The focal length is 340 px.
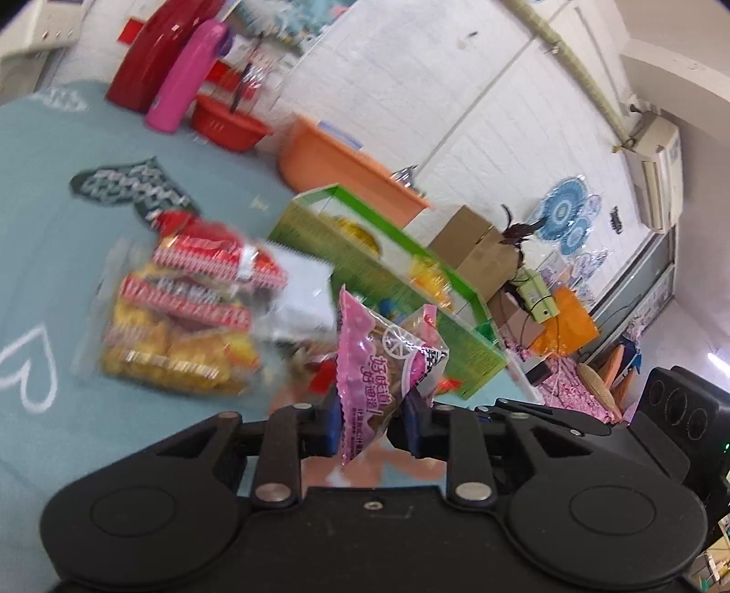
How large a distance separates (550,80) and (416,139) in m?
0.525

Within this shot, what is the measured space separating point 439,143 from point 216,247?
0.815 m

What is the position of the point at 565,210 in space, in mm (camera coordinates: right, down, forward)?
(805, -429, 1222)

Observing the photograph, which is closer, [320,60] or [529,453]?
[529,453]

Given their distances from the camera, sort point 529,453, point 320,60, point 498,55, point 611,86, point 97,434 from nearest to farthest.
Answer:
point 529,453 → point 97,434 → point 320,60 → point 498,55 → point 611,86

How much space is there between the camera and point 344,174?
55.2 cm

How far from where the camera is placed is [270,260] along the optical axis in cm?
23.3

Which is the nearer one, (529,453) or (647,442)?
(529,453)

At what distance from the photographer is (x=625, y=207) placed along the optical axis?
4.535 feet

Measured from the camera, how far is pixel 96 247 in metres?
0.178

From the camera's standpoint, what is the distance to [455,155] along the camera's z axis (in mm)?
887

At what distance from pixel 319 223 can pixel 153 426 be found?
22.6 centimetres

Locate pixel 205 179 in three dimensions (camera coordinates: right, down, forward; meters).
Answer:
(-0.216, -0.169, 0.373)

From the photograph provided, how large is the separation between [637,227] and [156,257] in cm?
229.5

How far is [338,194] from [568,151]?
1.026m

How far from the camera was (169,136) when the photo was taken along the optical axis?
41.3 centimetres

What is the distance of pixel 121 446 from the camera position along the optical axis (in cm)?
11.3

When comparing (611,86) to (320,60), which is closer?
(320,60)

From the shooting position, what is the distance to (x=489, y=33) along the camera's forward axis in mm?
635

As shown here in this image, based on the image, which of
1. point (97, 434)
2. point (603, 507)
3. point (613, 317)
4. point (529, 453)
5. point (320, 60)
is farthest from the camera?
point (613, 317)

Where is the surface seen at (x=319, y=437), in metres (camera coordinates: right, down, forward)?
(-0.016, 0.037, 0.095)

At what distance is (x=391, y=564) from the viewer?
0.043 metres

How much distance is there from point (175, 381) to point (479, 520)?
156 millimetres
